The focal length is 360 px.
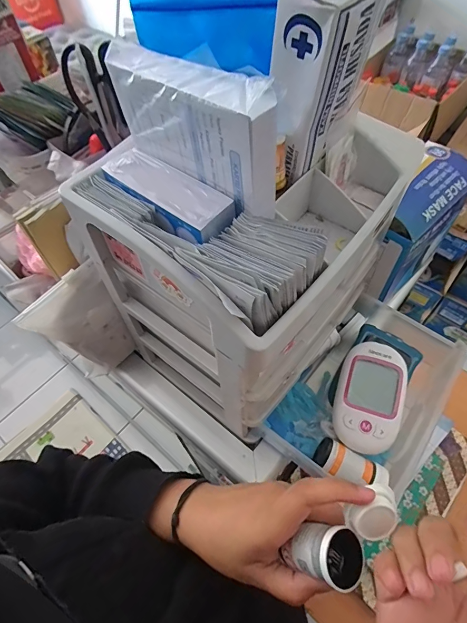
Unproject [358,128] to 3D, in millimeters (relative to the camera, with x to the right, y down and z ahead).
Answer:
(90, -132, 260)

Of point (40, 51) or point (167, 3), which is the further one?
point (40, 51)

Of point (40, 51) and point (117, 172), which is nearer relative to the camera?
point (117, 172)

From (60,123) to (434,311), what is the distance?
147.5 centimetres

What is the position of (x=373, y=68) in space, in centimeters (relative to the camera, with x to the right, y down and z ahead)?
(51.7, -89.5, 133.0)

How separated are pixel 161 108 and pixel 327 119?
3.99 inches

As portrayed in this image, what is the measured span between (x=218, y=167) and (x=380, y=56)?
4.992ft

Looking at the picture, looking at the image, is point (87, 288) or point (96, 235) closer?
point (96, 235)

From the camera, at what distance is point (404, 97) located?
1.104 m

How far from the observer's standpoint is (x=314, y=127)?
8.58 inches

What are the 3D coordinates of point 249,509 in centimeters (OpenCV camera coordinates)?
(1.1, 13.6, 24.8)

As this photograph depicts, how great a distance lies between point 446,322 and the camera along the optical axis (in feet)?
4.789

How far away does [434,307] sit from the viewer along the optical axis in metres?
1.468

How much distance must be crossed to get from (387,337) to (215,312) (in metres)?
0.249

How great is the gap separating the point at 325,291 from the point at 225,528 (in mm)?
183

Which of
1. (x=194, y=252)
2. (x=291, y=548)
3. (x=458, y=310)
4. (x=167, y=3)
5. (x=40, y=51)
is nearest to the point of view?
(x=194, y=252)

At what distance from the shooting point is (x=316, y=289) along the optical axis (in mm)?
211

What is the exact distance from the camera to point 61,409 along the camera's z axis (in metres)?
1.407

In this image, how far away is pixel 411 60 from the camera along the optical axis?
49.18 inches

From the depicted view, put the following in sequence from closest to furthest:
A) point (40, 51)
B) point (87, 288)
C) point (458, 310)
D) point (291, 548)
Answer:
point (291, 548) → point (87, 288) → point (40, 51) → point (458, 310)

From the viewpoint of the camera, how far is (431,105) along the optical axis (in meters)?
1.068

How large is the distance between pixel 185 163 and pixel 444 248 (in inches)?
51.77

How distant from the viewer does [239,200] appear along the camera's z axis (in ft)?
0.662
